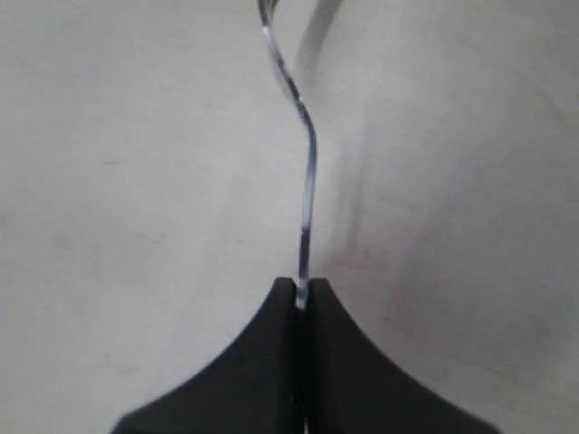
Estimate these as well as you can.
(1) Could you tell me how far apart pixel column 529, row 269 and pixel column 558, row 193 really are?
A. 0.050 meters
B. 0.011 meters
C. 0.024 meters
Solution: C
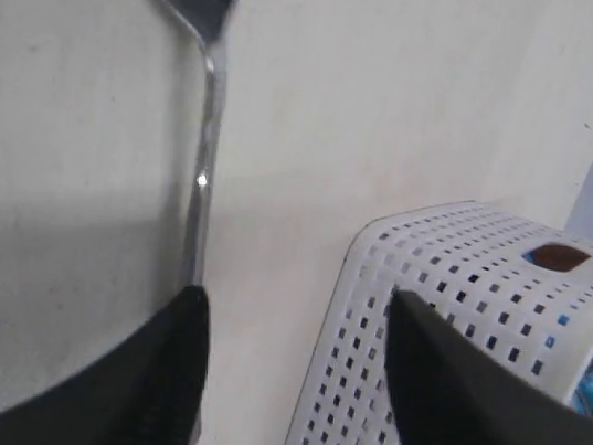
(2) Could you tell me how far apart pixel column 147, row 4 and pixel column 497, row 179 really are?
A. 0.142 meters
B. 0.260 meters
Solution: B
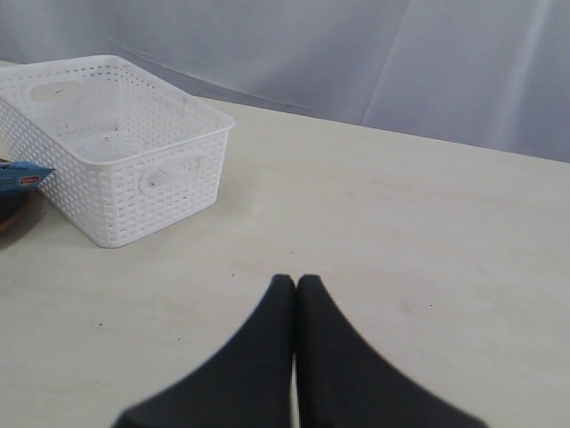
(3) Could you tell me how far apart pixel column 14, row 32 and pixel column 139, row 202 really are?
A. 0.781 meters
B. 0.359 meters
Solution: A
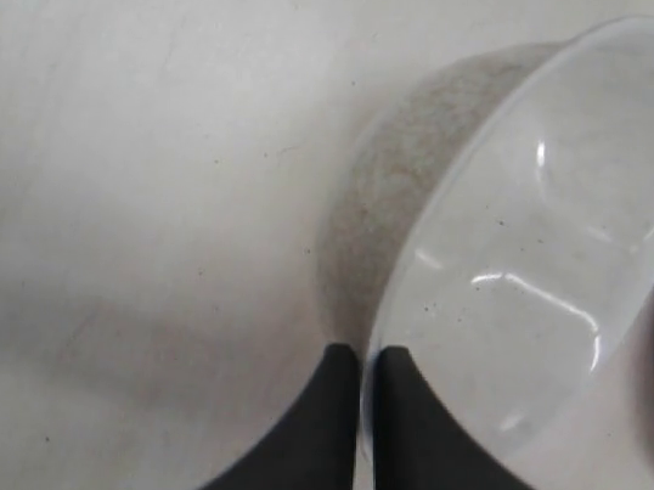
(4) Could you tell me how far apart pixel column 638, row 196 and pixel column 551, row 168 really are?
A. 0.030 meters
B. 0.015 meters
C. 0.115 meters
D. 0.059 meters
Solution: A
